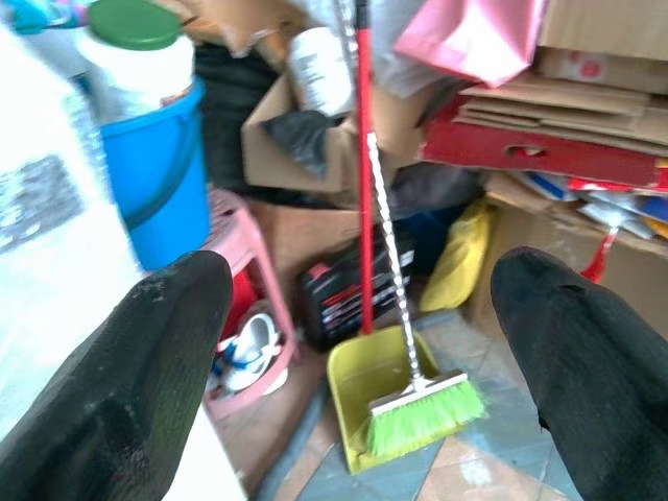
Operator: From the camera, how far is point (x=19, y=138)?
A: 9.9 inches
B: 2.1 inches
C: 4.5 inches
Robot: A
Operator: Tell me whether point (x=24, y=198) is closer to the camera than point (x=324, y=419).
A: Yes
B: No
Robot: A
Operator: depth of point (x=217, y=221)
A: 30.2 inches
B: 4.0 inches
C: 15.4 inches
D: 7.8 inches
Robot: A
Operator: camera to point (x=360, y=459) distance pls
A: 63.2 inches
B: 33.2 inches
Robot: B
Operator: Which has the larger depth value, point (x=68, y=220) or point (x=363, y=56)?
A: point (x=68, y=220)
B: point (x=363, y=56)
Robot: B
Operator: dist point (x=68, y=220) to point (x=19, y=138)?
A: 1.1 inches
B: 1.6 inches
C: 0.7 inches
D: 2.4 inches
Robot: D
